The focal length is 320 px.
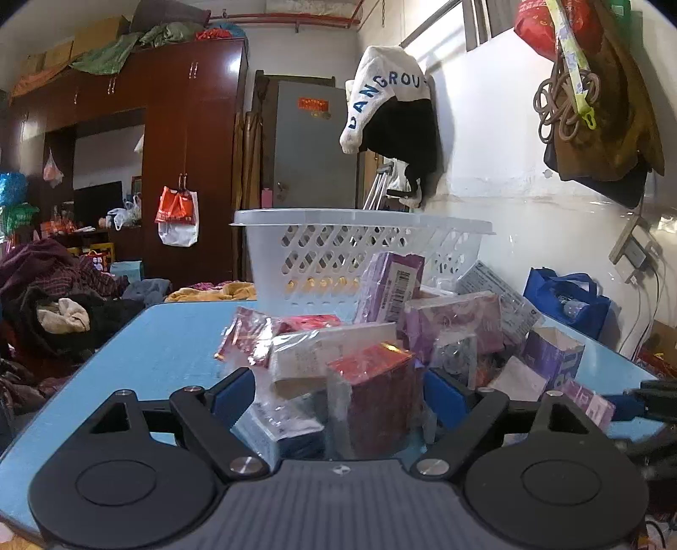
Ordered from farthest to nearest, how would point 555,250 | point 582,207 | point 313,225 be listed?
point 555,250 → point 582,207 → point 313,225

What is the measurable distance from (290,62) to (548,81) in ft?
9.15

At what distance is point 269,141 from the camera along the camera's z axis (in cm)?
248.6

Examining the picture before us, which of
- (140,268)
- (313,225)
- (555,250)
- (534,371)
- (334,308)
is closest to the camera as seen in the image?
(534,371)

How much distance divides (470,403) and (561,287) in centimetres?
79.8

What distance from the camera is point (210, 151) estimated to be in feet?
6.80

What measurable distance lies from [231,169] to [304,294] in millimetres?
2241

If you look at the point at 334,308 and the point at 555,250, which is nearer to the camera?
the point at 334,308

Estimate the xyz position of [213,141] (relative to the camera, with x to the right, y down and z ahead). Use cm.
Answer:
(-95.3, -121.1, 205.6)

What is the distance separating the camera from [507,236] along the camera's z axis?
944 mm

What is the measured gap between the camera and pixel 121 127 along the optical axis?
6.795 ft

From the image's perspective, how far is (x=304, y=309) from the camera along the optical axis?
1.022ft

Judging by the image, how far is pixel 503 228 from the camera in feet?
3.16

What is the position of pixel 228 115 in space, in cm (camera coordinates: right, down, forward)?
(-84.5, -142.0, 201.7)

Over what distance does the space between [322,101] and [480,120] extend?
1.91 meters

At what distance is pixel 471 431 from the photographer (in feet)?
0.23

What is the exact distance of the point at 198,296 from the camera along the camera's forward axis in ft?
3.95

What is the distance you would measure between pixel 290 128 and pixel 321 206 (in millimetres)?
766

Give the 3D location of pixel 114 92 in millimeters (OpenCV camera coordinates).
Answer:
(-1869, -1735, 1678)

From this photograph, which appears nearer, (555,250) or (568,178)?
(568,178)

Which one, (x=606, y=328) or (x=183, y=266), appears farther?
(x=183, y=266)

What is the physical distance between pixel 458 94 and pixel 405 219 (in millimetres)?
1237

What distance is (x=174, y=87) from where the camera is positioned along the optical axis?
1.82 meters
